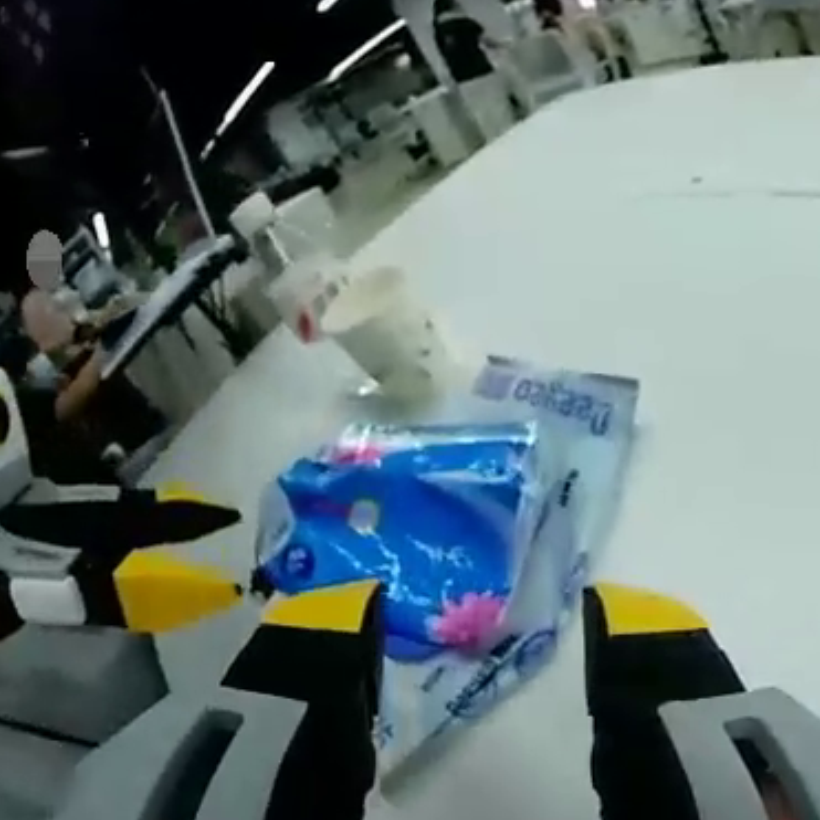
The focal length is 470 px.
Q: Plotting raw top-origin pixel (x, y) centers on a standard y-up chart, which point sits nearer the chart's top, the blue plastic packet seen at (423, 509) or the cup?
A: the blue plastic packet
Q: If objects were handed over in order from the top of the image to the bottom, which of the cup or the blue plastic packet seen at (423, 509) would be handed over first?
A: the cup
